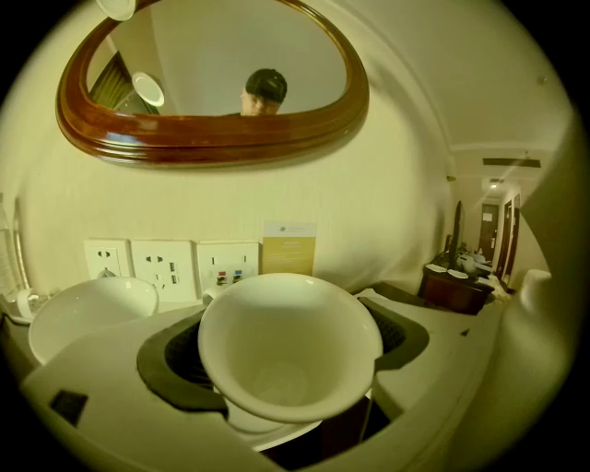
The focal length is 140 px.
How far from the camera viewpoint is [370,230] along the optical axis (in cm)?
33.5

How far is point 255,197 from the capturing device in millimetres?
199

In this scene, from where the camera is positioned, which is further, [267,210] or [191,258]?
[267,210]

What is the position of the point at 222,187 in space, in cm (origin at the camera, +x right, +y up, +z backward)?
(-9.3, 6.4, -17.7)

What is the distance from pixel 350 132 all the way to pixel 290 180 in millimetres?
200

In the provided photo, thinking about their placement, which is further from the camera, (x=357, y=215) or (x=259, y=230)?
(x=357, y=215)

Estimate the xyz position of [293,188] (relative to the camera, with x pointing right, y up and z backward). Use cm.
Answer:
(0.6, 7.6, -22.5)

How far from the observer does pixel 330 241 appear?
275 millimetres

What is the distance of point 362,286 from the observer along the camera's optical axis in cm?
35.6

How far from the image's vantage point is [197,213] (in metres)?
0.166

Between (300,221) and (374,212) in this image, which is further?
(374,212)

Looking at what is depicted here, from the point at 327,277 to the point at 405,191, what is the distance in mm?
458

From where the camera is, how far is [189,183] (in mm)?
156

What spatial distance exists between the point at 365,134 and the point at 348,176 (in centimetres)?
15.6

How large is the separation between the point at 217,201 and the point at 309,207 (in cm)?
15.0

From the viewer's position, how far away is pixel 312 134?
0.198 m

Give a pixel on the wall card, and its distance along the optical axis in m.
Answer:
(288, 246), 0.233 m

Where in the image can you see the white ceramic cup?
(289,347)

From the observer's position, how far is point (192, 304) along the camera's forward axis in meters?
0.170
